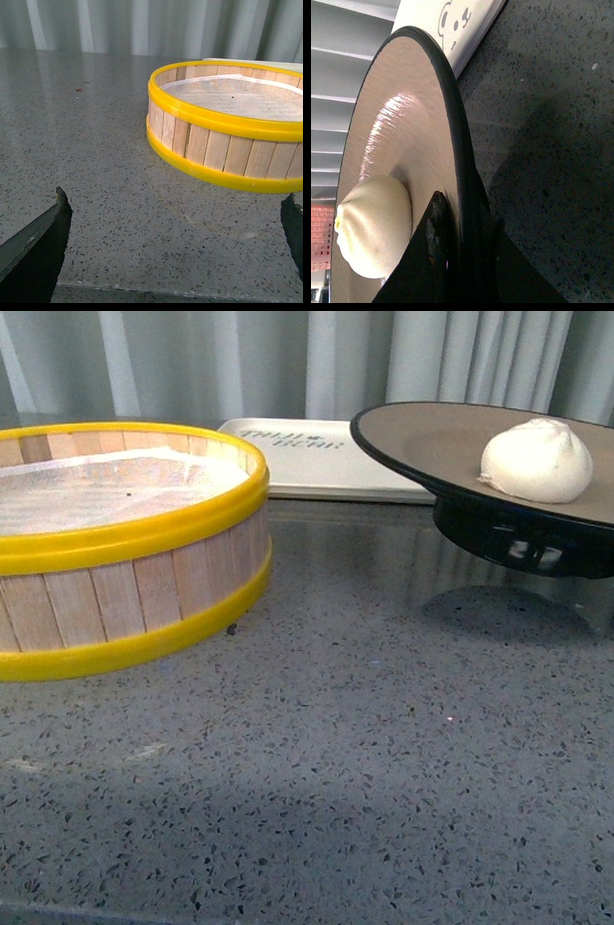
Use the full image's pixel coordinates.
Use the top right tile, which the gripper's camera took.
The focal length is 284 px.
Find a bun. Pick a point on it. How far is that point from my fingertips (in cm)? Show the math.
Where the fingertips would meet: pixel (444, 199), depth ≈ 10.0 cm
Bun: pixel (376, 225), depth ≈ 15.1 cm
Forward = object depth - fingertip depth = 15.1 - 10.0 = 5.1 cm
Right of the fingertips ≈ -3.2 cm
Down from the fingertips ≈ 2.5 cm
Total distance = sqrt(forward^2 + right^2 + down^2) = sqrt(5.1^2 + (-3.2)^2 + 2.5^2) = 6.5 cm
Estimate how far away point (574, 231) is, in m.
0.12
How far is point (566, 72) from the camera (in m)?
0.14
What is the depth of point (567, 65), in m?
0.14
